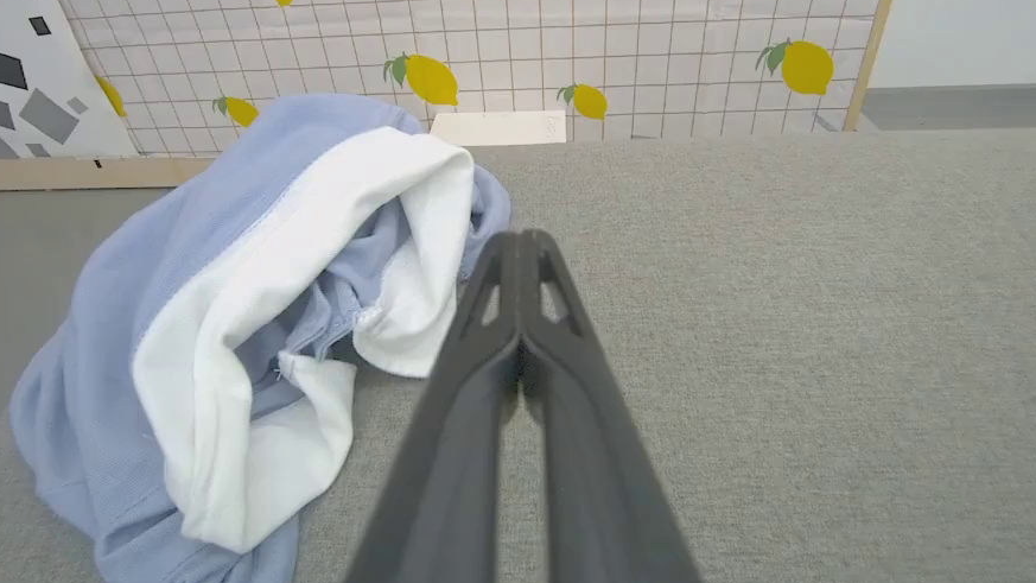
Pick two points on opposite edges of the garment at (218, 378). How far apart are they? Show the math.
Real size ≈ 21.6 cm
Endpoints: (98, 570), (390, 106)
Size in the image = √((390 − 98)² + (570 − 106)²) = 548 px
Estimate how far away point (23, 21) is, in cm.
88.0
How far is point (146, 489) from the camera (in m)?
0.199
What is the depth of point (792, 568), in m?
0.188
